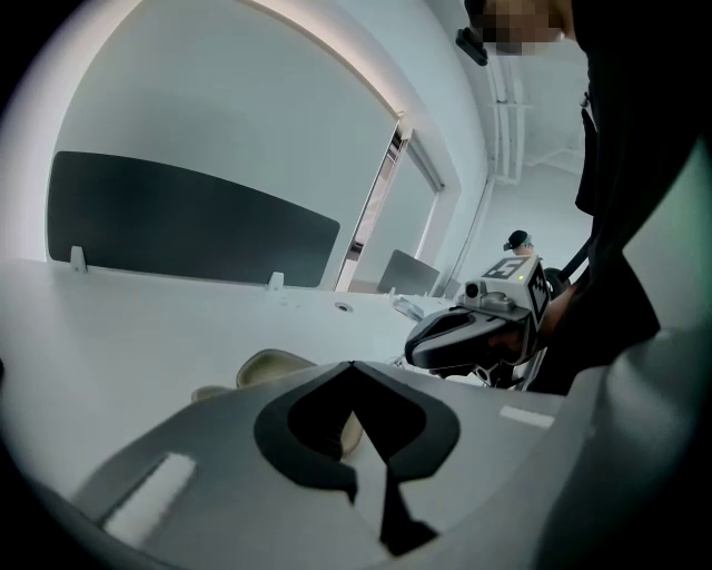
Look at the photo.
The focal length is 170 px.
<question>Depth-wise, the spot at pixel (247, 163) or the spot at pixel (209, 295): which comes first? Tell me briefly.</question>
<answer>The spot at pixel (209, 295), I think.</answer>
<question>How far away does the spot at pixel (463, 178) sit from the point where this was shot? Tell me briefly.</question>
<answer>Looks like 114.2 centimeters.</answer>
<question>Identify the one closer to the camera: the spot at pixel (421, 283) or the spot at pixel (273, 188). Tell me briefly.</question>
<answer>The spot at pixel (273, 188) is the nearer one.</answer>
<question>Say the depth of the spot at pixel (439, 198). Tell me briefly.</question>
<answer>Around 129.7 centimeters.</answer>
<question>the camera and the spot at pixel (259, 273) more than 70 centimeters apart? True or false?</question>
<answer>False.</answer>
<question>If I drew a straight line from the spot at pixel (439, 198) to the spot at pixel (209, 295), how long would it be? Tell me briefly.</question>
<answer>About 164.9 centimeters apart.</answer>
